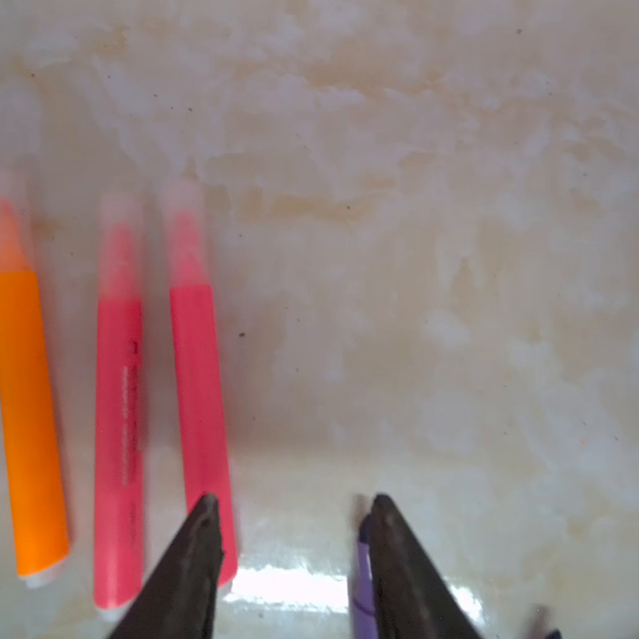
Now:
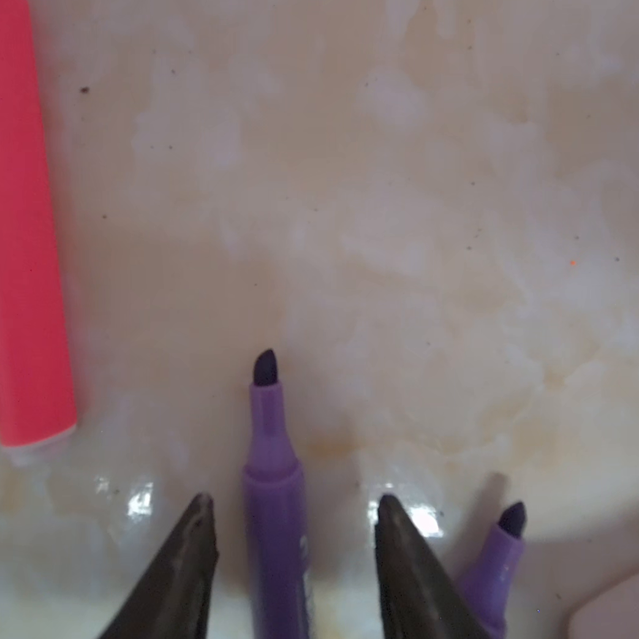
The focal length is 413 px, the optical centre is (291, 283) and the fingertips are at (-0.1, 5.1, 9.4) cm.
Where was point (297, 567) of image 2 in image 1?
out of view
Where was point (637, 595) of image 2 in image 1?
out of view
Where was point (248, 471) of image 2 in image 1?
[355, 603]
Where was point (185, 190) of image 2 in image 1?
[307, 398]
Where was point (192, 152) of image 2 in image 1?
[311, 372]
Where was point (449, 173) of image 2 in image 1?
[487, 379]
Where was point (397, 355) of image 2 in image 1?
[458, 512]
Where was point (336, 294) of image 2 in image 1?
[411, 468]
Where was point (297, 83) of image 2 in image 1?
[379, 322]
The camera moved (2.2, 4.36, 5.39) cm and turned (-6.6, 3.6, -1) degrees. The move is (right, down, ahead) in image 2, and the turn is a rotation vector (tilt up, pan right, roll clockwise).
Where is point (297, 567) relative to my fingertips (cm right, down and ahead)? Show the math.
Same point in image 1: out of view, so can't triangulate
Depth ≈ 9.5 cm
Right of the camera ≈ 0.1 cm
Down from the camera ≈ 6.1 cm
Offset = (right, down, depth) - fingertips = (0.1, 6.1, 9.5) - (-0.1, 5.1, 9.4) = (0.2, 1.0, 0.1) cm
Between the fingers? yes
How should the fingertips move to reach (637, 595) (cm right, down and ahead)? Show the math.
Same point in image 1: out of view, so can't triangulate
Depth ≈ 10.6 cm
Right of the camera ≈ 8.9 cm
Down from the camera ≈ 7.5 cm
Offset = (right, down, depth) - fingertips = (8.9, 7.5, 10.6) - (-0.1, 5.1, 9.4) = (9.0, 2.4, 1.2) cm
Between the fingers? no
